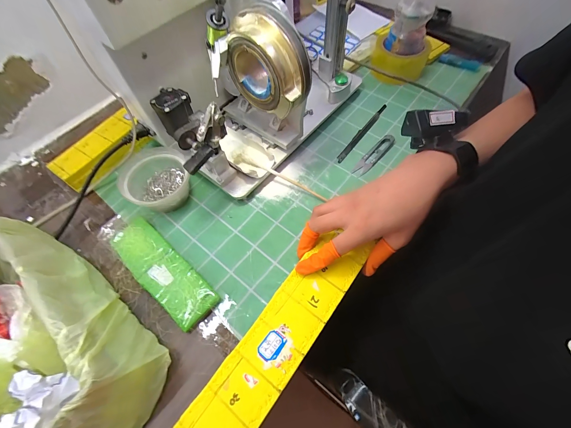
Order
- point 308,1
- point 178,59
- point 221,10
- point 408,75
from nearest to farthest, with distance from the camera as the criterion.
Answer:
point 221,10
point 178,59
point 408,75
point 308,1

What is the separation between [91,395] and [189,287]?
5.35 inches

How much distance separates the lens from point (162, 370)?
287mm

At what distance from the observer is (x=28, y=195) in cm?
43.9

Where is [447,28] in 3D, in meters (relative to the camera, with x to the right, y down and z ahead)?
(0.360, -0.412, 0.586)

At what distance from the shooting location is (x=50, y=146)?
496mm

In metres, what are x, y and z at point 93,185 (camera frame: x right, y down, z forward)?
(-0.324, -0.049, 0.446)

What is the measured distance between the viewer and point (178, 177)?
0.409m

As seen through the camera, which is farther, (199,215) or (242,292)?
(199,215)

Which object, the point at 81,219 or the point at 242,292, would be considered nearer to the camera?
the point at 242,292

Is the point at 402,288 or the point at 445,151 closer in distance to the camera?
the point at 445,151

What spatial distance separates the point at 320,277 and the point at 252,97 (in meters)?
0.252

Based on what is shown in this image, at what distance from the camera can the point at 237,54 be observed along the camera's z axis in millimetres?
313

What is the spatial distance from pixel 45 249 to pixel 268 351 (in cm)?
28.0

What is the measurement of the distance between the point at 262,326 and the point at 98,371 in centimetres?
15.2

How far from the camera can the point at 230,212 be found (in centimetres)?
40.1

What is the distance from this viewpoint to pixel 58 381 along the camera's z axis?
264 millimetres

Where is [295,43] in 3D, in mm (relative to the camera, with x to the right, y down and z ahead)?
(11, -187, 290)

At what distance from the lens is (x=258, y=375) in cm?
27.4

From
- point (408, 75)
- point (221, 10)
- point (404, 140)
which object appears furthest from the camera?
point (408, 75)

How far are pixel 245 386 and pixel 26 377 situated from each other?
19.0 cm

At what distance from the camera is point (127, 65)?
0.323 metres

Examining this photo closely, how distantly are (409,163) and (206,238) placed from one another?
0.284 m
